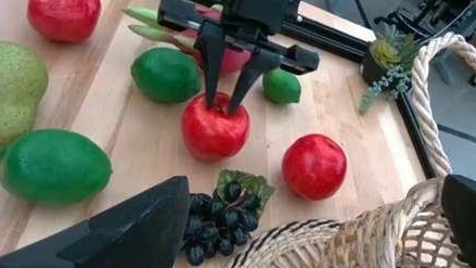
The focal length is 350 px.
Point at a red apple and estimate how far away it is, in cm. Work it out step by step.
Location: (213, 128)
Opposite edges: (181, 126), (248, 126)
Span in the image = 248 - 181 = 67 px
Physical span ~ 7.4 cm
Distance = focal length * physical span / span in the image = 350 * 7.4 / 67 = 38.7 cm
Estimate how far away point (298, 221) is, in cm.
42.4
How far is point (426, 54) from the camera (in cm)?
25.1
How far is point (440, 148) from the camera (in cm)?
23.4
